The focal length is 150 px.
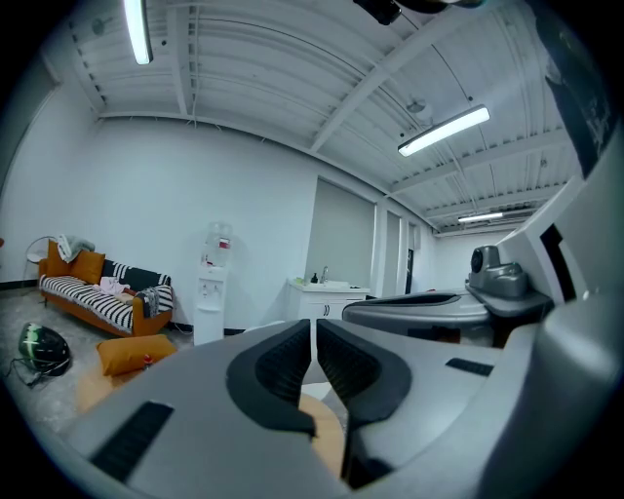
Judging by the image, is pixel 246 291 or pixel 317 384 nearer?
pixel 317 384

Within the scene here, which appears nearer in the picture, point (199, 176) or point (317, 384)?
point (317, 384)

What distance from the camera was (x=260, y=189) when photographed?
5.796 feet

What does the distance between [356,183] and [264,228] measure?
1.919 m

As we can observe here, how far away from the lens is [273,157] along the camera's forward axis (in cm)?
185.4

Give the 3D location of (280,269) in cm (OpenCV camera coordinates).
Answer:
(-39.9, 25.2, 184.3)

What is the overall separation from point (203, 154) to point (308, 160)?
150.9cm

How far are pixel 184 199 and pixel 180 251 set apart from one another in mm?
607

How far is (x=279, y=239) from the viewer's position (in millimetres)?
1858

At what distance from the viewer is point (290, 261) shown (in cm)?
190.8

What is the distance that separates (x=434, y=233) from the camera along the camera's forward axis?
3.797 meters

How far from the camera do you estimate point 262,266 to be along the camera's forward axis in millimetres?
1745

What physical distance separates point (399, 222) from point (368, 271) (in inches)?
66.84

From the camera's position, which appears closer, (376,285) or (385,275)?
(376,285)

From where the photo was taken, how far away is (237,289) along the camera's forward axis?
159.2 centimetres

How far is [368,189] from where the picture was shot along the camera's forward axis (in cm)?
272.5

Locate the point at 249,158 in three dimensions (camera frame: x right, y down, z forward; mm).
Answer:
(-833, -1222, 1695)

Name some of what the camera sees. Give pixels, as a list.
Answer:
- cushion (135, 353)
